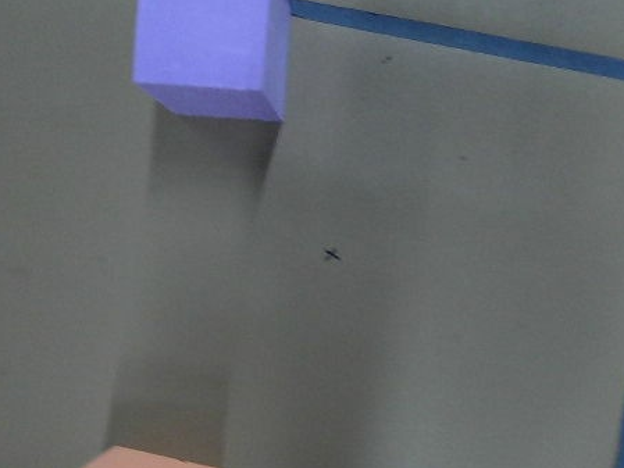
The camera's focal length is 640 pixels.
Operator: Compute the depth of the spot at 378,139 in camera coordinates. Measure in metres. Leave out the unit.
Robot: 0.339
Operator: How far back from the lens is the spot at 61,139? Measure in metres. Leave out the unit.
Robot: 0.357
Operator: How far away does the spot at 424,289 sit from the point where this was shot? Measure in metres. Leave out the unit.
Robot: 0.333
